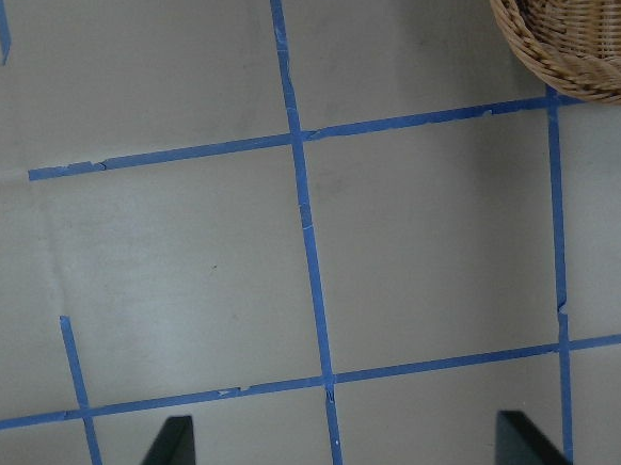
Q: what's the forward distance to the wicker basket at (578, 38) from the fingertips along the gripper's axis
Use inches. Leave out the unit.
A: 11.6
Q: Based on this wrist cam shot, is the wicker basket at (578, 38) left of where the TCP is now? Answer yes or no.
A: no
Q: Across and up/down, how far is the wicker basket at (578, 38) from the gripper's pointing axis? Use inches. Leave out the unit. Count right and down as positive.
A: (8.8, -8.3)
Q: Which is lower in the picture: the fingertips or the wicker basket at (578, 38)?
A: the fingertips
